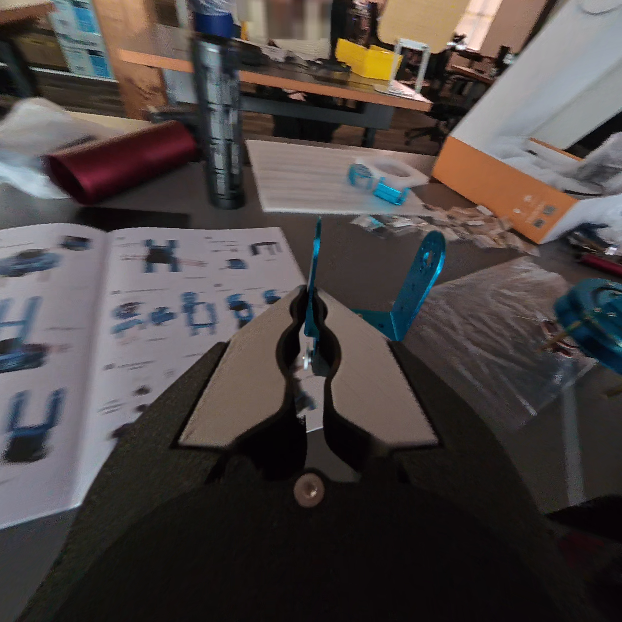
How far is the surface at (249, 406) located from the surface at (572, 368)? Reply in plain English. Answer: Somewhere around 404 mm.
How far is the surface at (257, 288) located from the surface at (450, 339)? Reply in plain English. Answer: Somewhere around 229 mm.
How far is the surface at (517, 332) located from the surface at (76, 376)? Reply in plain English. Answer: Somewhere around 460 mm.
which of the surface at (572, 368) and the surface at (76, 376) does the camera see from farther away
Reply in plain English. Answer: The surface at (572, 368) lies farther out.
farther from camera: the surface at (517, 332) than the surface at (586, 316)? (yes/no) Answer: yes
